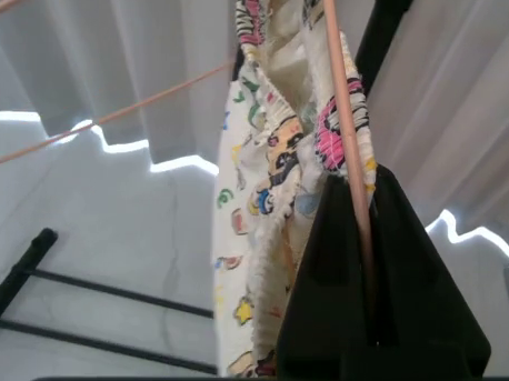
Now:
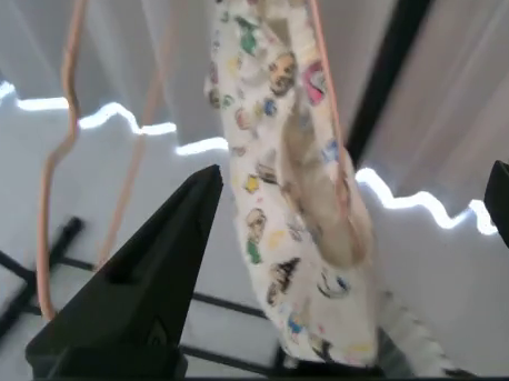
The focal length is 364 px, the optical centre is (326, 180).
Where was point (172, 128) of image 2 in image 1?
[145, 144]
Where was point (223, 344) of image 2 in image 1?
[201, 353]
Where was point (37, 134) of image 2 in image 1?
[6, 146]
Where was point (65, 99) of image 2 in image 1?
[36, 113]
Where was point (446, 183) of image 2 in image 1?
[418, 195]
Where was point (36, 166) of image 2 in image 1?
[5, 177]
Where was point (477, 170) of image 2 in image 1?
[443, 180]
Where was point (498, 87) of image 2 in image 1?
[459, 103]
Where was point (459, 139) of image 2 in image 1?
[426, 151]
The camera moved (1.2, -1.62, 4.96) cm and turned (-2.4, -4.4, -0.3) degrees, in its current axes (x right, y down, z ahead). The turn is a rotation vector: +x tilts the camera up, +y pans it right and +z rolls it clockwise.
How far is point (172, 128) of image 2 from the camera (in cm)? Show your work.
In image 1: (145, 144)
Lens distortion: small
Without the rotation = (145, 144) rotated by (2.4, 4.4, 0.3) degrees = (178, 129)
Parallax in x = 178 − 172 = 6 px, too small to triangulate
Depth by eye ≈ 125.0 cm
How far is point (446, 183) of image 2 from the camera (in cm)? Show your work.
In image 1: (418, 195)
Lens distortion: small
Without the rotation = (418, 195) rotated by (2.4, 4.4, 0.3) degrees = (448, 180)
Parallax in y = 180 − 183 = -3 px, too small to triangulate
Depth by eye ≈ 120.9 cm
